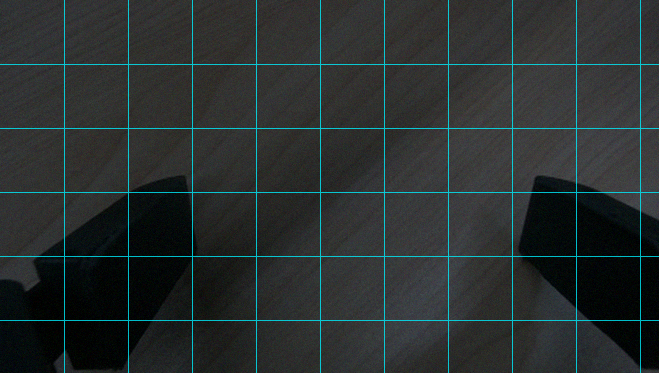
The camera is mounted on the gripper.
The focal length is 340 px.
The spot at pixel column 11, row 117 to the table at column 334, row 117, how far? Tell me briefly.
Roughly 11.0 centimetres in a straight line.
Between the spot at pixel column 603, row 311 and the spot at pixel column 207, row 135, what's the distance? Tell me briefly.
Approximately 11.4 centimetres.
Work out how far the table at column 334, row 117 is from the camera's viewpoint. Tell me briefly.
Looks like 11.4 centimetres.
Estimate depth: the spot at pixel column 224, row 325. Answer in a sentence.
The spot at pixel column 224, row 325 sits about 9.1 centimetres away.
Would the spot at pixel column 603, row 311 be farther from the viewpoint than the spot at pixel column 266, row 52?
No
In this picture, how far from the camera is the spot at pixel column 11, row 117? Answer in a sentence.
The spot at pixel column 11, row 117 sits about 11.4 centimetres away.
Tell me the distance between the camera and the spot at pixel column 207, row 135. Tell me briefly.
11.1 centimetres, roughly.
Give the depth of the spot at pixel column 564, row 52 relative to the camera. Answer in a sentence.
I'd estimate 12.5 centimetres.
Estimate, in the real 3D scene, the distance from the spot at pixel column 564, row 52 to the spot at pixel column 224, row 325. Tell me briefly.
About 15.0 centimetres, straight-line.
